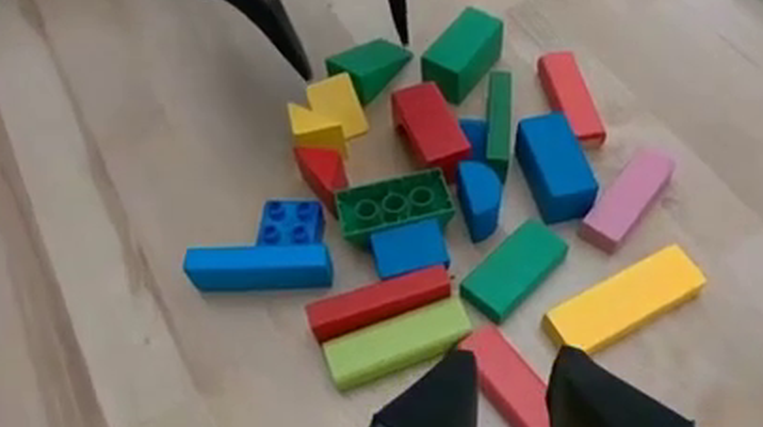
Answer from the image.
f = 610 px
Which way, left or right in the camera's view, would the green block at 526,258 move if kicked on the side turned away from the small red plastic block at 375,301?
Left
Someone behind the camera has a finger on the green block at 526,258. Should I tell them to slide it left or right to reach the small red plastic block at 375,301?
Left
